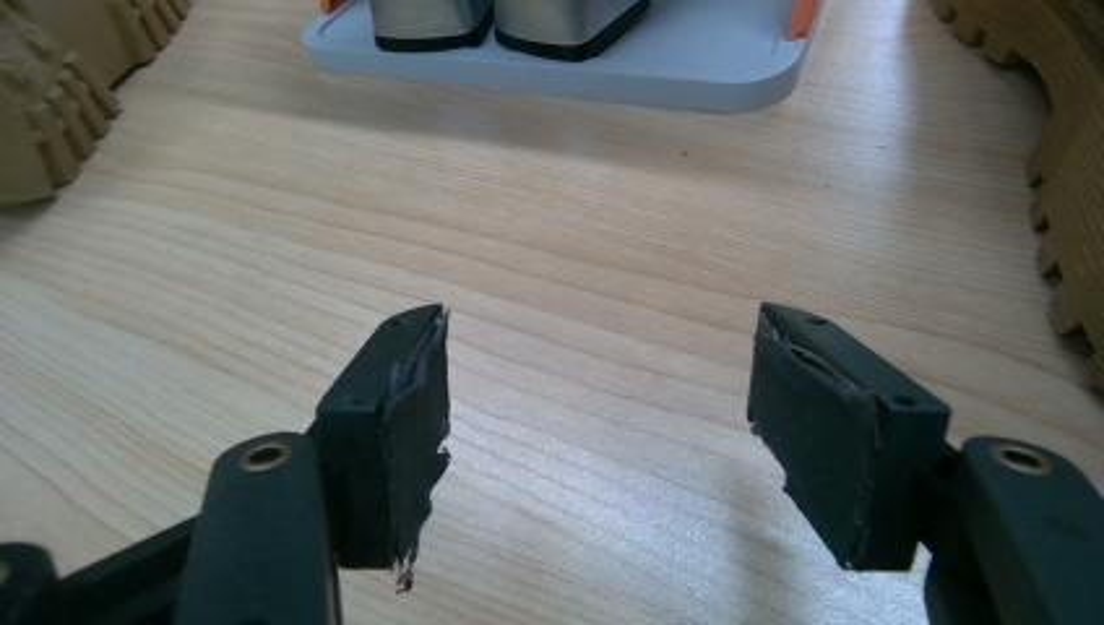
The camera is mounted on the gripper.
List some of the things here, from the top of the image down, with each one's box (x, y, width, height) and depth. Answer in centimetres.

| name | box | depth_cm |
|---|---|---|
| gray plastic tray | [302, 0, 513, 112] | 21.3 |
| brown cardboard piece | [935, 0, 169, 388] | 15.1 |

